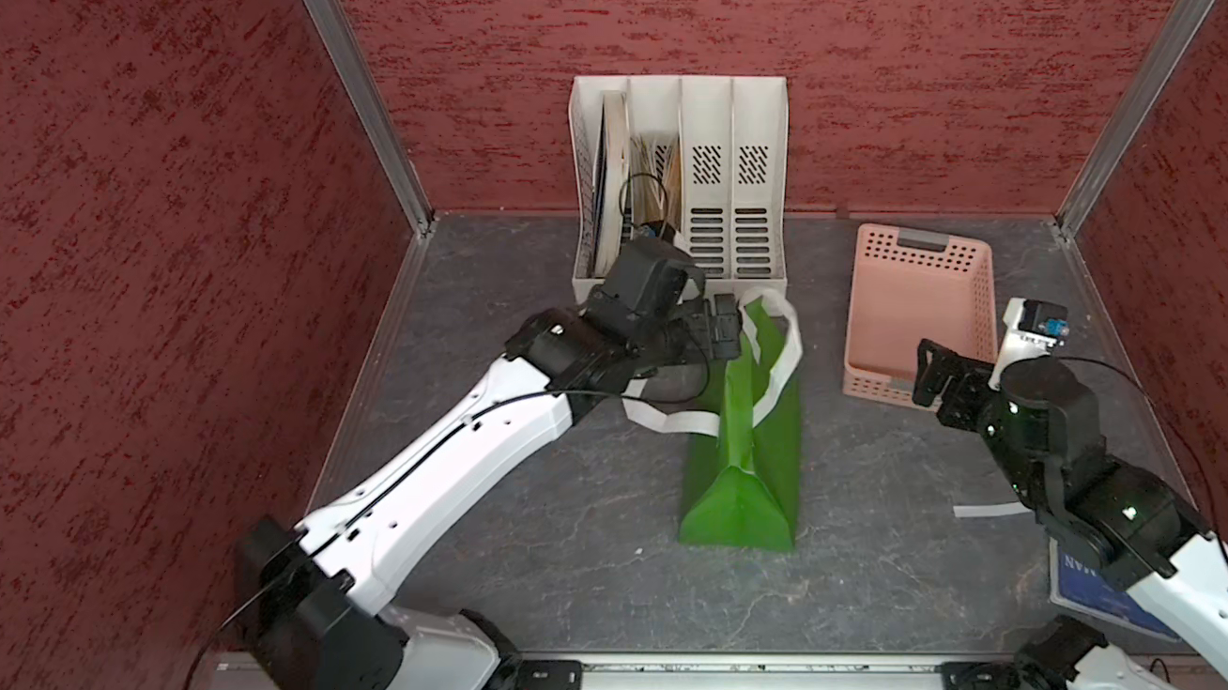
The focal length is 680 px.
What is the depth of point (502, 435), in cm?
47.3
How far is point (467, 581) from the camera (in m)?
0.841
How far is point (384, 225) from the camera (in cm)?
115.6
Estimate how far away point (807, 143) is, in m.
1.148
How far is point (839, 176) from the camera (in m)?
1.204
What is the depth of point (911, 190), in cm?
123.7
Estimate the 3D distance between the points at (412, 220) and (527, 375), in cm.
86.8
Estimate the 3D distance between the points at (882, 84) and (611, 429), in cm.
66.5
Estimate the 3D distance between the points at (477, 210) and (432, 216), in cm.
8.3
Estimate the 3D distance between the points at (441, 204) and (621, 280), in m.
0.831
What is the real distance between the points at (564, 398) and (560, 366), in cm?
2.4
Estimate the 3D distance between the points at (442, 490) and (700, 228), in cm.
82.5
